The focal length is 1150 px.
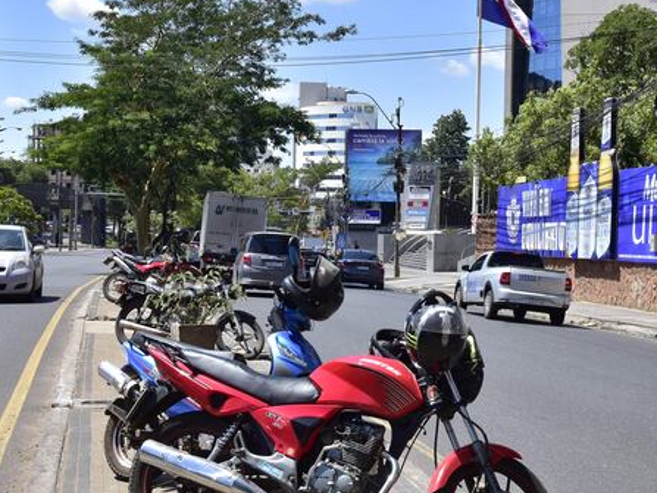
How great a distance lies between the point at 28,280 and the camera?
77.1 feet

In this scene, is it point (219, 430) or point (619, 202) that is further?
point (619, 202)

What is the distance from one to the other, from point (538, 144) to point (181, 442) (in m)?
44.2

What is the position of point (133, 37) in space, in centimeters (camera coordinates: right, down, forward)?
(-716, -765, 4240)

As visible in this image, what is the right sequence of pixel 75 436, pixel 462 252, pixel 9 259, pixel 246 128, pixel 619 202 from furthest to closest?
1. pixel 462 252
2. pixel 246 128
3. pixel 619 202
4. pixel 9 259
5. pixel 75 436

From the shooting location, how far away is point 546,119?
4960 cm

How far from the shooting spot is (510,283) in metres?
25.1

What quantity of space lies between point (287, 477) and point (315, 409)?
356 millimetres

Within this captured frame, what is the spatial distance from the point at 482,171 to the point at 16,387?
45.0 meters

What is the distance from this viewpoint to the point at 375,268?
43157 millimetres

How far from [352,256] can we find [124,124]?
33.9 feet

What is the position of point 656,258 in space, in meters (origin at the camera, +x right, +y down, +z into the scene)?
(8.56, 0.31, 29.74)

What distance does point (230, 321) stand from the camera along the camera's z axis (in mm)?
13525

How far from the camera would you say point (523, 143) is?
167ft

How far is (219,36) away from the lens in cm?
4260

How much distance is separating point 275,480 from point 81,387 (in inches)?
235

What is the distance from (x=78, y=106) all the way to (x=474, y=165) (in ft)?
71.9

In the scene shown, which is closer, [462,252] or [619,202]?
[619,202]

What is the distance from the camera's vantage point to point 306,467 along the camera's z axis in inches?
221

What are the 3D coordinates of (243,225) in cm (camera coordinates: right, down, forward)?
(-314, -76, 4264)

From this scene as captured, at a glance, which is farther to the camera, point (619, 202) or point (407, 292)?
point (407, 292)

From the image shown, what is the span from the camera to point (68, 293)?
2767cm

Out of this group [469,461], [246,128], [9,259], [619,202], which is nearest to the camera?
[469,461]
